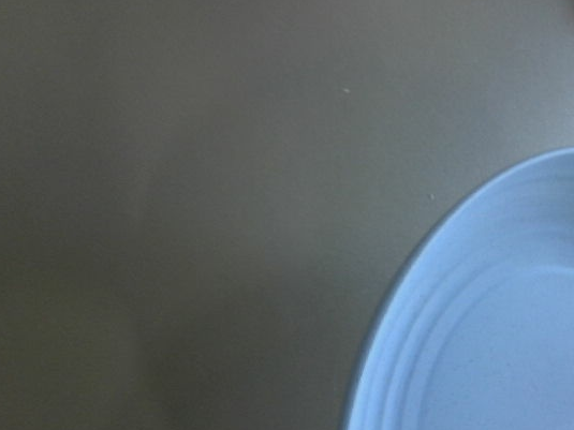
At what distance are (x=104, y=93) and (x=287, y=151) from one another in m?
0.086

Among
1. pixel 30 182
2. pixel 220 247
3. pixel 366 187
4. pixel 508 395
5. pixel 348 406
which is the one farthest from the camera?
pixel 366 187

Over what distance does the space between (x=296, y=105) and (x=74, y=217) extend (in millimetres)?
115

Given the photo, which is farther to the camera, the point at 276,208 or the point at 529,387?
the point at 276,208

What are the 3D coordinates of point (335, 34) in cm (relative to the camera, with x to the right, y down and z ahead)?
(2.5, -9.2, 25.6)

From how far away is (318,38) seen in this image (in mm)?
253

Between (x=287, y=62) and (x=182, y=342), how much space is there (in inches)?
5.61

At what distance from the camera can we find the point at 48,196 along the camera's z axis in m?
0.210

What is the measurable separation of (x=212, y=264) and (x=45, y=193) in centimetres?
7.6

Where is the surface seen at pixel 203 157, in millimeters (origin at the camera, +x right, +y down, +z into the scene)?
(-39, -27, 233)

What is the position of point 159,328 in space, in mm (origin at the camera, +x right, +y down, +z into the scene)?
(-57, 51, 223)

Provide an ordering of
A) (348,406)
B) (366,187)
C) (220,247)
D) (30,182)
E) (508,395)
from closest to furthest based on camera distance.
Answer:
(348,406) < (508,395) < (30,182) < (220,247) < (366,187)

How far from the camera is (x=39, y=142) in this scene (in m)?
0.209

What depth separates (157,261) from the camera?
0.224 m

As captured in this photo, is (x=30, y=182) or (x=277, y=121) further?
(x=277, y=121)

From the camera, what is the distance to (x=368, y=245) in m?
0.259

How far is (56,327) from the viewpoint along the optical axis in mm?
210

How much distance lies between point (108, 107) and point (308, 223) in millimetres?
106

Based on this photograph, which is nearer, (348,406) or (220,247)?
(348,406)

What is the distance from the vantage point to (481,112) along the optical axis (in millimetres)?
284

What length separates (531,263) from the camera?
7.51 inches

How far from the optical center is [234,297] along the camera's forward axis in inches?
9.25

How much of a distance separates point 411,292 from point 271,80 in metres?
0.130
